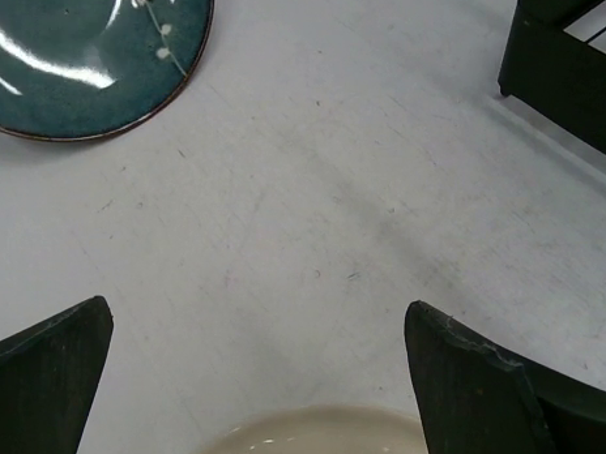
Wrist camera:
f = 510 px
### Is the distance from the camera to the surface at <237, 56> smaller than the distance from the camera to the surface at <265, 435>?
No.

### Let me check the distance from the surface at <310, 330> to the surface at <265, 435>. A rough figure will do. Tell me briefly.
Estimated: 6 centimeters.

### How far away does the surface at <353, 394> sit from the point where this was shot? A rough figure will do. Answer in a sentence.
Its depth is about 24 centimeters.

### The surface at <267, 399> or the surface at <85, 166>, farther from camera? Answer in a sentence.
It's the surface at <85, 166>.

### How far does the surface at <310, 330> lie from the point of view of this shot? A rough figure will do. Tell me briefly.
26 centimeters from the camera.

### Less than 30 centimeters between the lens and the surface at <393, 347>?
Yes.

